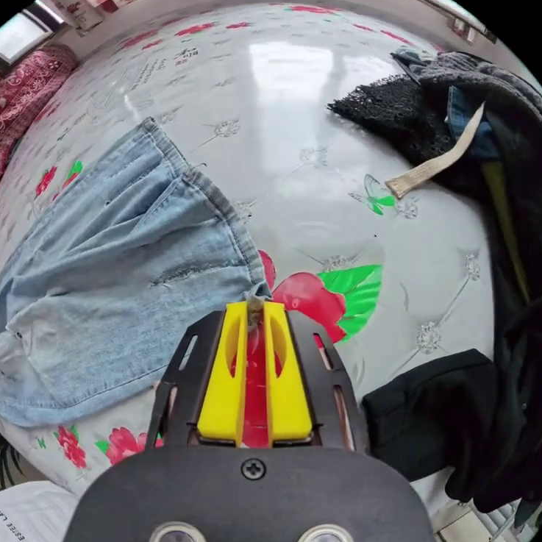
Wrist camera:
(1) Work out whether the spot at x=142, y=156 or the spot at x=404, y=411 is the more distant one.
Solution: The spot at x=142, y=156, it's more distant.
(2) How far does the spot at x=407, y=429 sit from the spot at x=378, y=309?
Solution: About 0.119 m apart.
(3) Taking depth into account, what's the distance between the spot at x=80, y=443 and the spot at x=141, y=285?
Solution: My estimate is 0.268 m.
(4) Let me know whether the spot at x=101, y=404 is farther from the camera than 0.3 m. Yes or no?
Solution: no
(5) From where this photo was taken, how far away is the spot at x=80, y=443?
Solution: Roughly 0.142 m.
(6) Tell me the distance from the viewpoint to the spot at x=407, y=429.
Solution: Approximately 0.132 m.
(7) Estimate depth: the spot at x=141, y=285.
Solution: Its depth is about 0.186 m.
